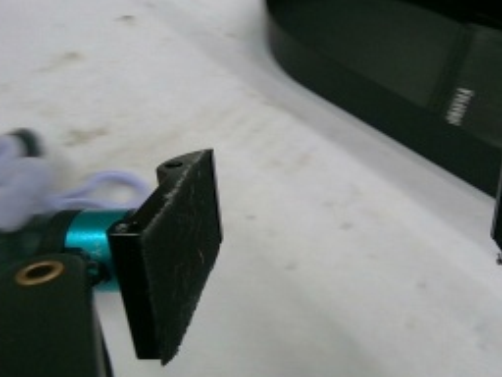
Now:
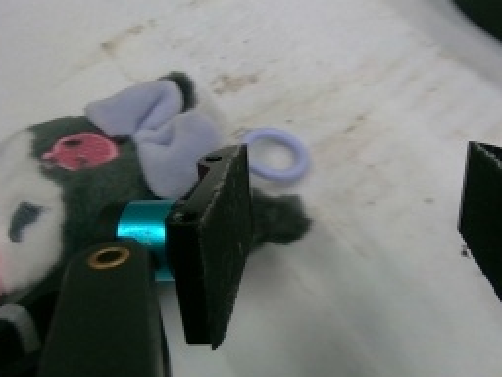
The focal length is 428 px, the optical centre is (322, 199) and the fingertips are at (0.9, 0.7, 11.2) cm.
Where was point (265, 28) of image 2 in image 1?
[115, 88]
